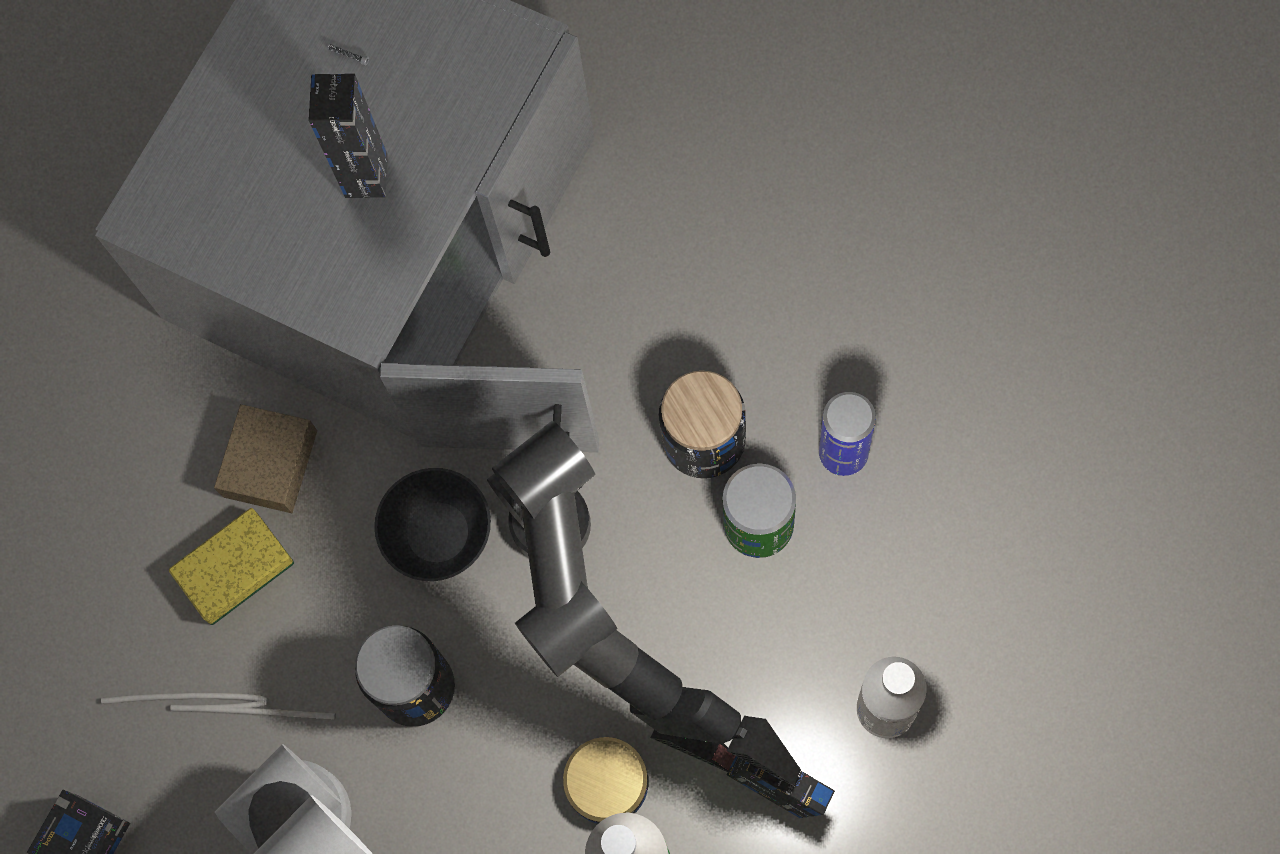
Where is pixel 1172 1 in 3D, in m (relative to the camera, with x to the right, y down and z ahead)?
(0.603, -0.481, 2.305)

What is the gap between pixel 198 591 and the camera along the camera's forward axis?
6.993 feet

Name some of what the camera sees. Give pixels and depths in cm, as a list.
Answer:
- jar (404,675): 198.7 cm
- can (846,433): 203.7 cm

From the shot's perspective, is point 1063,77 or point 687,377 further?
point 1063,77

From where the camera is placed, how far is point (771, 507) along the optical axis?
6.703 ft

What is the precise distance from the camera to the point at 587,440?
2.139 metres

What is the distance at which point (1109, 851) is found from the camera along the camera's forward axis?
2.036 m

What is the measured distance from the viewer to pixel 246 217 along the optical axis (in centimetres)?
202.0

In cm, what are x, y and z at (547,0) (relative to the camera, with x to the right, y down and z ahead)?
(-10.7, -49.1, 234.5)

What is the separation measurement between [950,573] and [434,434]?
0.560m

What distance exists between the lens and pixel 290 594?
2156 millimetres

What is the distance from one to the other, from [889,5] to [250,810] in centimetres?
113.6

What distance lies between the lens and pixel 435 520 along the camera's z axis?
2.167 m

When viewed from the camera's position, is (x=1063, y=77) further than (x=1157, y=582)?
Yes

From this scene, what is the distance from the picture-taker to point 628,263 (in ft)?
7.367

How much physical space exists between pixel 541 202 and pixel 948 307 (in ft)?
1.495

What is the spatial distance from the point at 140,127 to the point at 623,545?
2.440ft

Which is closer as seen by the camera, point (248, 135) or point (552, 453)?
point (552, 453)
